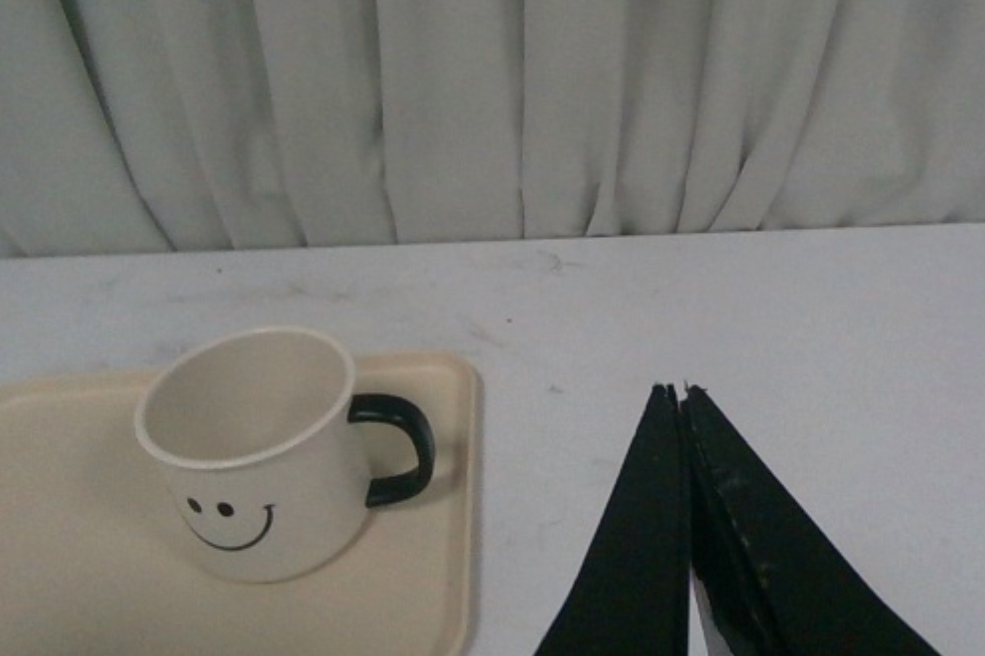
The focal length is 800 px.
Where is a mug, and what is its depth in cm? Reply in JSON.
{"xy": [246, 507], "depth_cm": 32.8}
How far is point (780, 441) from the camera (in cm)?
45.1
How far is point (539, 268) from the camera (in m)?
0.601
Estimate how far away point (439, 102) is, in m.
0.543
